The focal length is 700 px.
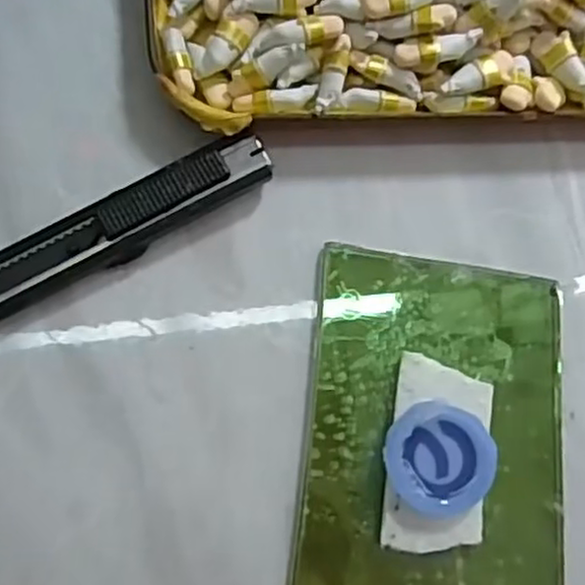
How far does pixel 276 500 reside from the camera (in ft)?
0.582

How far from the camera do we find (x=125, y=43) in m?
0.194

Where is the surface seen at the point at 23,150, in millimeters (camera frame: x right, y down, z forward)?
(-73, -38, 185)

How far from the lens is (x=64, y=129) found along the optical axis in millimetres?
187

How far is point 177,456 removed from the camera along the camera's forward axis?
0.177m

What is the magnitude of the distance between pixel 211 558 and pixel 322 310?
2.71 inches

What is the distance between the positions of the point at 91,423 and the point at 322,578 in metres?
0.069

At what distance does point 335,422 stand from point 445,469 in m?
0.029

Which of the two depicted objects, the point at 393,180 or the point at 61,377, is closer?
the point at 61,377

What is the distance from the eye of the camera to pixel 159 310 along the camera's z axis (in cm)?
18.2

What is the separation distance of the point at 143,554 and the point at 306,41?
13.7cm

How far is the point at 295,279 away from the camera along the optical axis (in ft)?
0.616

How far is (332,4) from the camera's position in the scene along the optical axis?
0.599 feet

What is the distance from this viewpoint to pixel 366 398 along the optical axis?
0.594 ft

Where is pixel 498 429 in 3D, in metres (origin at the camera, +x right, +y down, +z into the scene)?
(0.053, 0.036, 0.182)

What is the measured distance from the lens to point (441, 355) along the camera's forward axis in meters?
0.185

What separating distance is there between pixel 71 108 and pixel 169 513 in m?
0.111

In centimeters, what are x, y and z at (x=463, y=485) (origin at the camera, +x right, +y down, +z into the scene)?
(4.2, 4.8, 17.5)

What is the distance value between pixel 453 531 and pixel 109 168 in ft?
0.424
